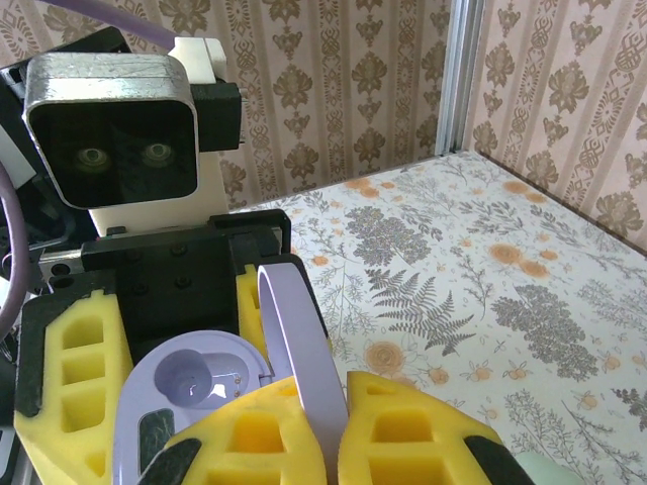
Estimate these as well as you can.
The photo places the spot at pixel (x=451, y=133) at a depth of 81 centimetres.
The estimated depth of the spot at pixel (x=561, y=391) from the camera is 38 centimetres.
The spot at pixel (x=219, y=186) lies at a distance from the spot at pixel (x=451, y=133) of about 74 centimetres.
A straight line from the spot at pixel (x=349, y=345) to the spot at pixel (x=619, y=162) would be 44 centimetres long.
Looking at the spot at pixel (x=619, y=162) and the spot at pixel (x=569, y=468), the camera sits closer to the spot at pixel (x=569, y=468).
